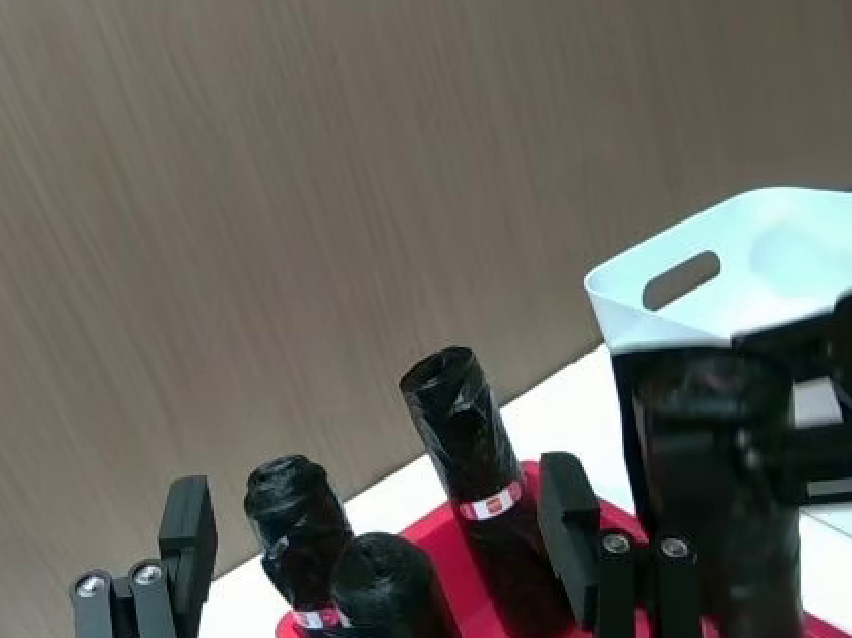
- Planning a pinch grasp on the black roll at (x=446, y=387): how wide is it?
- Approximately 0.038 meters.
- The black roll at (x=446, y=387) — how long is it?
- It measures roughly 0.161 meters.
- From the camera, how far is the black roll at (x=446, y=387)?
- Approximately 0.398 meters.
